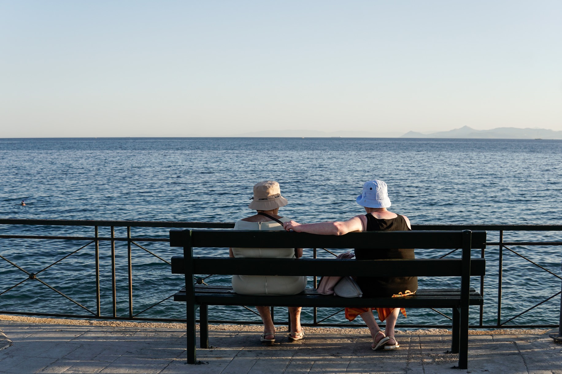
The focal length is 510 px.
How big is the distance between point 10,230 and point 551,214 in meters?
26.6

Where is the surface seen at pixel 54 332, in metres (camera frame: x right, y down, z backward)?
(-1.99, 1.27, -4.47)

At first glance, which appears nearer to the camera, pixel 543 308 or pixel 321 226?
pixel 321 226

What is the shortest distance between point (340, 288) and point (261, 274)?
1.97 ft

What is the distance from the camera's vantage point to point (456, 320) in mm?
3885

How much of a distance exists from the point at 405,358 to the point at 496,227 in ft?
4.64

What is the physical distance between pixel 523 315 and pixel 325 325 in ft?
31.3

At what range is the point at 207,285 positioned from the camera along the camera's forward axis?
4.16 meters

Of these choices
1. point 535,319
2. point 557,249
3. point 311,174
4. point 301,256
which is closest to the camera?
point 301,256

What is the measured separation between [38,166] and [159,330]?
68.1 meters

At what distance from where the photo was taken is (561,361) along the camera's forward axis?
146 inches

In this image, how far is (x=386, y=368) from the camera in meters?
3.63

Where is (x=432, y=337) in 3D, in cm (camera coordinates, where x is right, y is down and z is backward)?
(127, 127, -429)

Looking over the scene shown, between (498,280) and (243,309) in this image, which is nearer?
(498,280)

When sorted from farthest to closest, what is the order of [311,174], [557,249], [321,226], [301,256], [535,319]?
[311,174]
[557,249]
[535,319]
[301,256]
[321,226]

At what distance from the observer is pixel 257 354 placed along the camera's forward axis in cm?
396

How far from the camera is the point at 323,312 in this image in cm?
1223

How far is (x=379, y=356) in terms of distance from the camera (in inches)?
153

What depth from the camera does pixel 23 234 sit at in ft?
70.5

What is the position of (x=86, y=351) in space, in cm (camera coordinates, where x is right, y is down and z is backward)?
(-153, 129, -400)

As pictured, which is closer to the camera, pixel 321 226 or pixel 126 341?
pixel 321 226

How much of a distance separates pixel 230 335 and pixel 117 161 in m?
75.7

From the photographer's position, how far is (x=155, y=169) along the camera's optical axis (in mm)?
60625
